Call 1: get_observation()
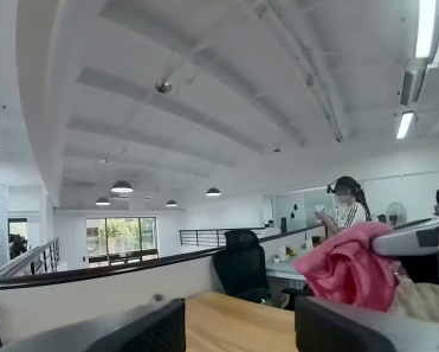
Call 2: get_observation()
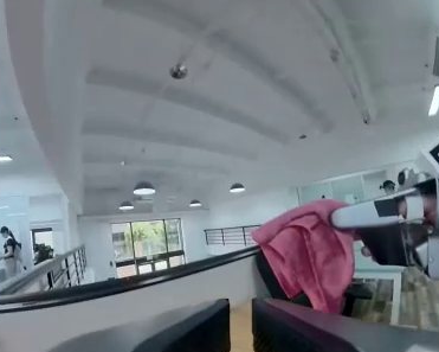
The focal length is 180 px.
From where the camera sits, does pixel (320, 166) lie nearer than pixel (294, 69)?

no

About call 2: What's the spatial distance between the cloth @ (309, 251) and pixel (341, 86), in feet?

14.3 feet

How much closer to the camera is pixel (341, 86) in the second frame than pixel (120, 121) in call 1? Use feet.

3.0 feet

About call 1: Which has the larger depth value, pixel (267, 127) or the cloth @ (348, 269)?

pixel (267, 127)

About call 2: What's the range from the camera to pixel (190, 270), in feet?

2.4 feet

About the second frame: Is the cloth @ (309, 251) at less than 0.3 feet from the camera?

no

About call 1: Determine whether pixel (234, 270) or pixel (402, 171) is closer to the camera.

pixel (234, 270)

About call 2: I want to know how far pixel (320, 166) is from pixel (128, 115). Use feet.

17.8 feet

